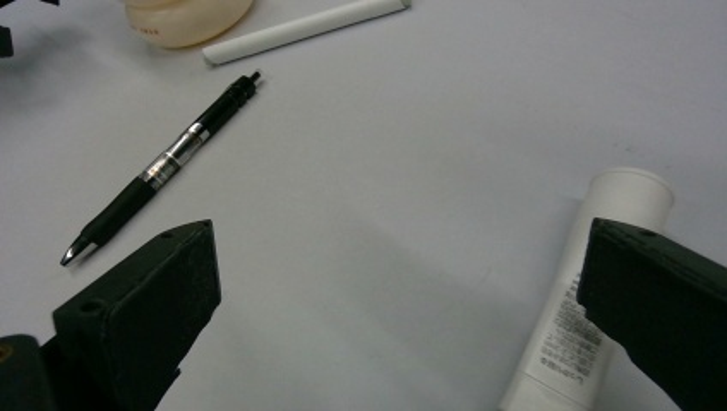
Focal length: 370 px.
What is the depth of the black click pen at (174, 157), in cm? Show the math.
Actual size ≈ 14.5 cm
Edge pixels: (64, 264), (259, 76)
Size in the image = √((259 − 64)² + (264 − 76)²) = 271 px
Depth = focal length × actual size ÷ size in the image = 370 × 14.5 ÷ 271 = 19.8 cm
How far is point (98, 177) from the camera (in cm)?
21.9
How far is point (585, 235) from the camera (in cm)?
11.6
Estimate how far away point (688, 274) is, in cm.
6.3
